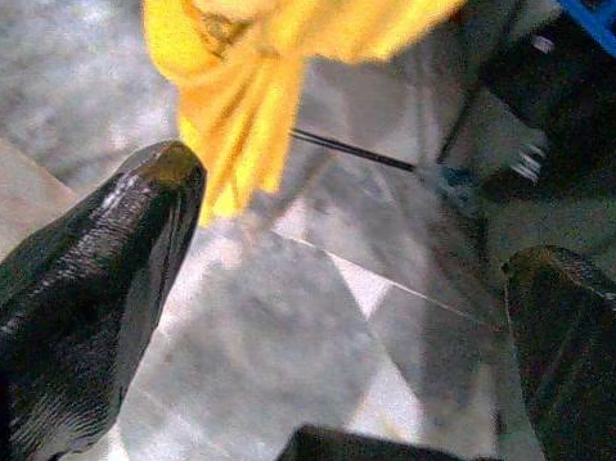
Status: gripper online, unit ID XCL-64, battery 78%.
Q: distance between the surface at 529,260 and the marble floor @ 287,333 in millimeters?
Answer: Around 799 mm, point to point.
distance from camera to the marble floor @ 287,333 in millimeters?
Answer: 871 mm.
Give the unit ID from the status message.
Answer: XCL-64
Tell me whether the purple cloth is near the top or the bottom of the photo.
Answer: The cloth is yellow, not purple, and it is near the top.
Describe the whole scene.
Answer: A camera looks down between two dark, glossy gripper fingers at a grey and white patterned floor. Bunched yellow cloth is at the top, with a thin dark rod beside it. Dark objects and a bit of something blue are at the upper right.
Where along the depth axis is the surface at 346,366, counting from the camera in millimeters?
Answer: About 874 mm from the camera.
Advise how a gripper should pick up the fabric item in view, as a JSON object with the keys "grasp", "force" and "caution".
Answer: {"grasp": "pinch a gathered fold between the fingers", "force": "light but firm enough to stop it slipping", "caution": "lift slowly so the loose ends do not snag on the nearby dark rod"}
